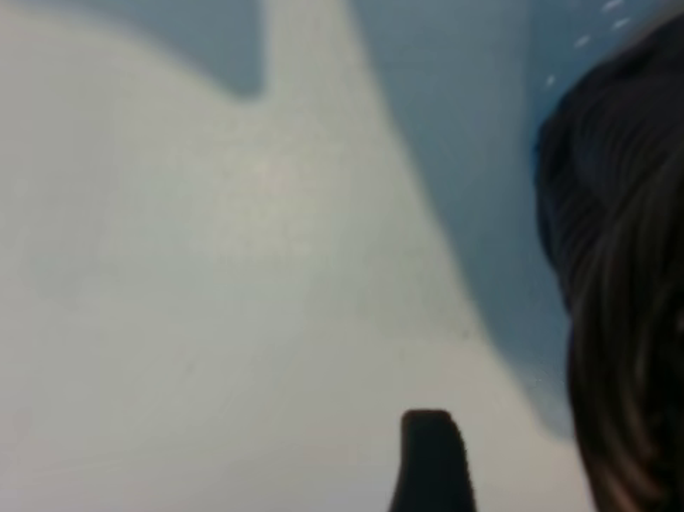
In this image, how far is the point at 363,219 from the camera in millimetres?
166

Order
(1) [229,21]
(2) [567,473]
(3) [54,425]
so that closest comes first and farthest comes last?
1. (1) [229,21]
2. (3) [54,425]
3. (2) [567,473]

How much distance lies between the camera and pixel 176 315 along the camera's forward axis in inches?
6.65

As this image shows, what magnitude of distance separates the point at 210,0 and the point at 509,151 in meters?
0.074

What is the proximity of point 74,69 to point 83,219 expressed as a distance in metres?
0.032

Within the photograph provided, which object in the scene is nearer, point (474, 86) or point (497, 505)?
point (474, 86)

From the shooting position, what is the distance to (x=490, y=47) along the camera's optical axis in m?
0.151

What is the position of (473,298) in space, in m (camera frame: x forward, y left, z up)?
(0.187, -0.033, -0.011)

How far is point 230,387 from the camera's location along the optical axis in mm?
184

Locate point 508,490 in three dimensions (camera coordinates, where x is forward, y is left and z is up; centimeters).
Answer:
(22.9, -5.0, -7.1)

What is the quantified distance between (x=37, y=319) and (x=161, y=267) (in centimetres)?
3.0

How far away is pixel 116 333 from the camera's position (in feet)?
0.551

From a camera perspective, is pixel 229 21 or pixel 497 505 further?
pixel 497 505

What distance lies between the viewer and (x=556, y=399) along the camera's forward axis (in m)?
0.213

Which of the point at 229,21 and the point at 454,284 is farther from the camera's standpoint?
the point at 454,284

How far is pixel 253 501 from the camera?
0.683 feet

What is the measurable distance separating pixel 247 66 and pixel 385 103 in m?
0.030

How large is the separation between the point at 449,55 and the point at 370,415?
0.325ft

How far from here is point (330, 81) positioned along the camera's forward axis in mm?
147

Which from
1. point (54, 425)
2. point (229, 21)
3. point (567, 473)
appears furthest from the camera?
point (567, 473)

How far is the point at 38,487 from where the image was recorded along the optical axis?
0.189 m

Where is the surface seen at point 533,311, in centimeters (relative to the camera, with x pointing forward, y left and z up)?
(19.3, -5.0, -1.4)

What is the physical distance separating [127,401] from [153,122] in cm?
7.3
